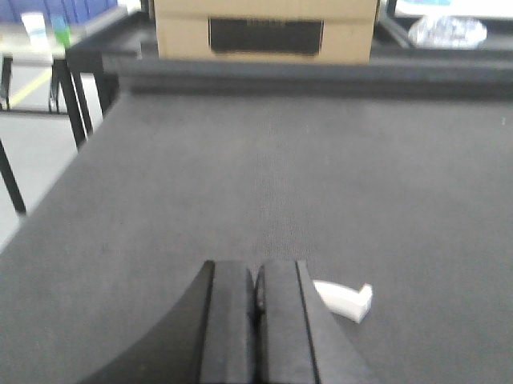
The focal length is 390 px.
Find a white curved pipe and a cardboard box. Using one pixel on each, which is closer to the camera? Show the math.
White curved pipe: at (345, 302), depth ≈ 41.1 cm
Cardboard box: at (292, 31), depth ≈ 84.7 cm
Comparison: 41.1 < 84.7
Closer: white curved pipe
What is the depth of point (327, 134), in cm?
74.5
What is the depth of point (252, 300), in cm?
9.3
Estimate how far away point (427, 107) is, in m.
0.859
